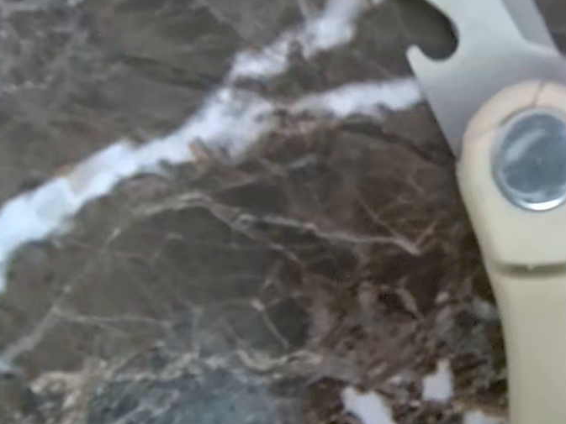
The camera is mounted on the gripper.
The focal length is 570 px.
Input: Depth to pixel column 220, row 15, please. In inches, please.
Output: 4.2 inches
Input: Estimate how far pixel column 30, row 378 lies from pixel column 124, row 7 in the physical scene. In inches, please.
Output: 2.6 inches
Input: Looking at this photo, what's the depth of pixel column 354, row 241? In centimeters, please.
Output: 10.2 centimeters
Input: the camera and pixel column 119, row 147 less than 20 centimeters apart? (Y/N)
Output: Y
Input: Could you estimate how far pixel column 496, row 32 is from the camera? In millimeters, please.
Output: 86 millimeters
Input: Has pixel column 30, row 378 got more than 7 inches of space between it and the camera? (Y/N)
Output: N
